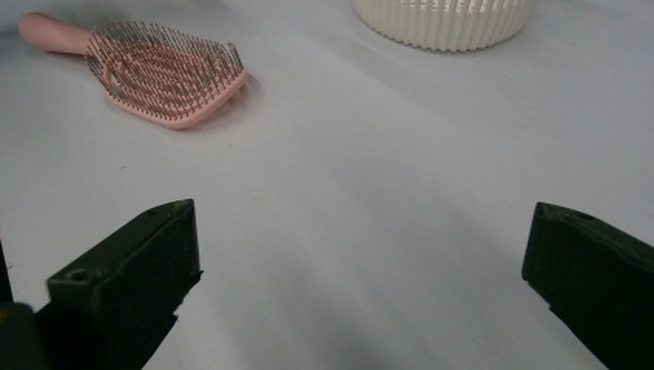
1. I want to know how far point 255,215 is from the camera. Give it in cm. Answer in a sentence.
In this image, the depth of point 255,215 is roughly 18.0 cm.
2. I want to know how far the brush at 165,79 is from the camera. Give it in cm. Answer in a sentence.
In this image, the depth of the brush at 165,79 is roughly 24.0 cm.
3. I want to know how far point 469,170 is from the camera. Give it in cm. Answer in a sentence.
In this image, the depth of point 469,170 is roughly 18.6 cm.
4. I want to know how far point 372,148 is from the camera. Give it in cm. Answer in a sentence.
In this image, the depth of point 372,148 is roughly 20.1 cm.
